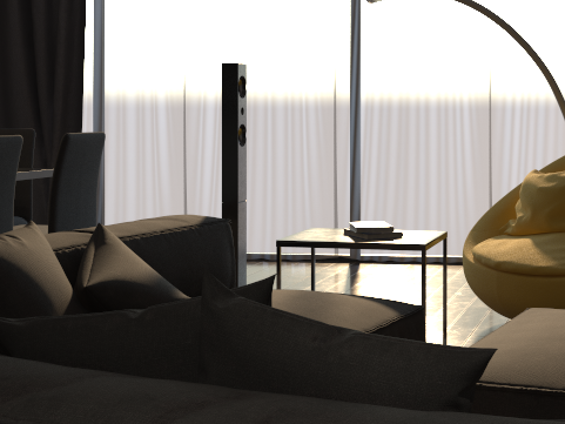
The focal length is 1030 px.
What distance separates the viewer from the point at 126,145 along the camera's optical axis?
7651mm

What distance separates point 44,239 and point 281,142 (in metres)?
4.42

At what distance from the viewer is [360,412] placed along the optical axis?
1.32 m

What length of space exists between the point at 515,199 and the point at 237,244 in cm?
191

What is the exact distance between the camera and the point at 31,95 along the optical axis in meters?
7.69

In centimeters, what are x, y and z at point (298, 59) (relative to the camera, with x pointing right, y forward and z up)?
(11, 734, 108)

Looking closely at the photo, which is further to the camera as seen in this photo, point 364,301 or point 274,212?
point 274,212

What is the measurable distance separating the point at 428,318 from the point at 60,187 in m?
1.92

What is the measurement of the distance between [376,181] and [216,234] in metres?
3.49

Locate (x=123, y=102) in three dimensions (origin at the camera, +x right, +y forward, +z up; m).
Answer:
(-1.13, 7.61, 0.79)

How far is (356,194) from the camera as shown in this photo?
730 cm

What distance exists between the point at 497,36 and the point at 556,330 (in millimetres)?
4320

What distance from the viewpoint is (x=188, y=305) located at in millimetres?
1755

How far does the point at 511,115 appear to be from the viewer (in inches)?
273

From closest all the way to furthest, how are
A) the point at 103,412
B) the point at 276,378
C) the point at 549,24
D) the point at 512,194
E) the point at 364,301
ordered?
the point at 103,412 → the point at 276,378 → the point at 364,301 → the point at 512,194 → the point at 549,24

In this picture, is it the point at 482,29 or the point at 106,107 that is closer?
the point at 482,29

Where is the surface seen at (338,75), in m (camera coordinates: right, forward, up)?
(0.39, 7.25, 0.96)

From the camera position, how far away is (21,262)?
9.28ft

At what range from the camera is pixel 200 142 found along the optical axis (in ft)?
24.8

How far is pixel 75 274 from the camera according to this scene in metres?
3.26

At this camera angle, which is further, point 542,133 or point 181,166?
point 181,166

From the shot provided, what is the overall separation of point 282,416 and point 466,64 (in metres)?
5.99

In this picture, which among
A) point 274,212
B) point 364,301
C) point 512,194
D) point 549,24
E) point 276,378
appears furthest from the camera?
point 274,212
